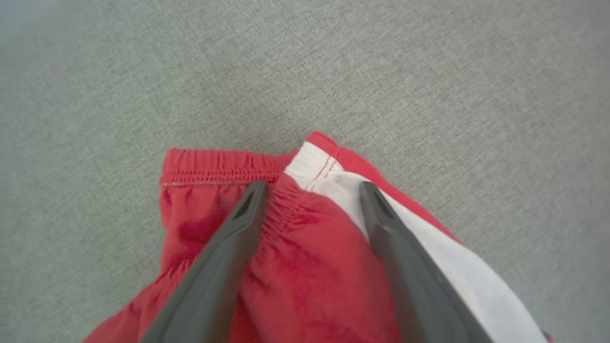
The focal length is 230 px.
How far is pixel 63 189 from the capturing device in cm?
11.8

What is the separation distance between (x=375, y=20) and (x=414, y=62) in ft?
0.109

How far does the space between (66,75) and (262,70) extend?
0.119 metres

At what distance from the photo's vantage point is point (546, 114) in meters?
0.127

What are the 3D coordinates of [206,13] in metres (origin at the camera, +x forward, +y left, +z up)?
(0.131, 0.059, 0.098)

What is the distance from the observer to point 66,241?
115mm

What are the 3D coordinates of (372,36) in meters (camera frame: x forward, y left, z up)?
(0.128, -0.037, 0.082)

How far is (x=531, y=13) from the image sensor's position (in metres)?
0.132

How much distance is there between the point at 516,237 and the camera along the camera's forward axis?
4.81 inches

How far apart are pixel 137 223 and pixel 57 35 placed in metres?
0.136

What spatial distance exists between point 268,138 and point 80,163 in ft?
0.342

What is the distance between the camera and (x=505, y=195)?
0.123 metres

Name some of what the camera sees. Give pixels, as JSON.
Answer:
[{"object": "elastic waistband", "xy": [214, 167]}]

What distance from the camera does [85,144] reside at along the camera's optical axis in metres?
0.121

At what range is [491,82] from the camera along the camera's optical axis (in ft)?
0.417
